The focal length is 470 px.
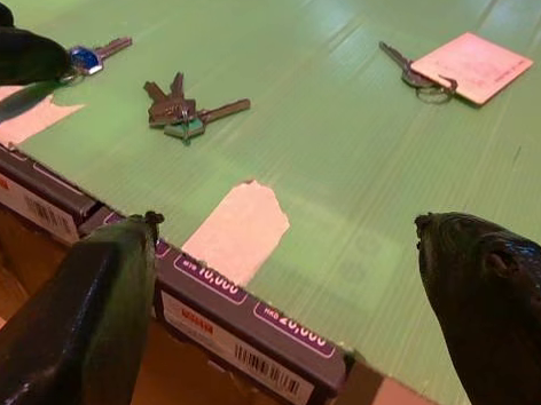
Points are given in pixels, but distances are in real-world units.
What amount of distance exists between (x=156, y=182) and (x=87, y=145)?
4.5 cm

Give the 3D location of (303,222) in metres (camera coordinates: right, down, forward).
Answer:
(0.015, 0.009, 0.217)

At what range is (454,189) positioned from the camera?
239mm

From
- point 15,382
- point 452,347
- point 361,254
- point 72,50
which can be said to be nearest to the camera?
point 15,382

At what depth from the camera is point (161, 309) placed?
217 mm

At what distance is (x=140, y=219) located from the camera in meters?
0.10

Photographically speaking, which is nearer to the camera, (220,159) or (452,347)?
(452,347)

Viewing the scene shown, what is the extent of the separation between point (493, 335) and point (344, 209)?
0.495 ft

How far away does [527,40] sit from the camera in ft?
1.14

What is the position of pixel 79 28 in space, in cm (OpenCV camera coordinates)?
(-13.0, -11.9, 30.4)

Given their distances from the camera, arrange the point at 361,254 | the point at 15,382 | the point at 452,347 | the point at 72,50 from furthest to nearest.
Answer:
the point at 72,50
the point at 361,254
the point at 452,347
the point at 15,382

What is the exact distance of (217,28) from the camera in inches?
12.58

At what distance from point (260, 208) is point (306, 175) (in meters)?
0.03

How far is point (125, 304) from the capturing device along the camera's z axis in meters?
0.07

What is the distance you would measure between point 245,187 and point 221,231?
0.03 m

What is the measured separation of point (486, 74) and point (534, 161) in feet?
0.26

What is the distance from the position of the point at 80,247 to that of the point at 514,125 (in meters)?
0.27

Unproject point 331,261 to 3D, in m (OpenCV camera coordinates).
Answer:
(0.027, 0.026, 0.205)

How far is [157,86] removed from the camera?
0.881ft

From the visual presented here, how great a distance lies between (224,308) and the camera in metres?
0.19

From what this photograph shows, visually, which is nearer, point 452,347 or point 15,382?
point 15,382

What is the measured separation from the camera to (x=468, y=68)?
0.31m

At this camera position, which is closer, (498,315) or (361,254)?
(498,315)
